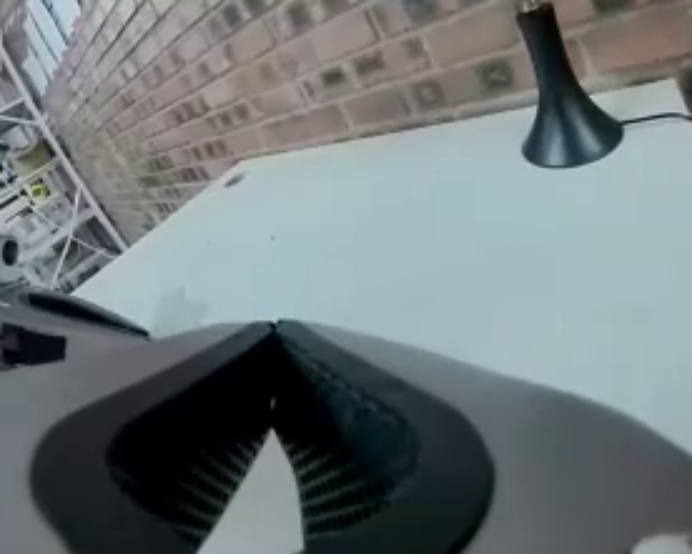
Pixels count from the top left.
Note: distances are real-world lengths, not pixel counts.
Between the spot at (x=319, y=48) and the spot at (x=608, y=21), the distance is 0.397 m.
From the camera's viewpoint, the closer of the spot at (x=86, y=214) and the spot at (x=319, y=48) is the spot at (x=319, y=48).
The spot at (x=58, y=277) sits deeper in the scene than the spot at (x=608, y=21), by 1.822 m.
Out of the spot at (x=292, y=16) and the spot at (x=191, y=41), the one further from the camera is the spot at (x=191, y=41).
The distance separating the spot at (x=482, y=359) and the spot at (x=292, y=16) is roughly 0.535 m.
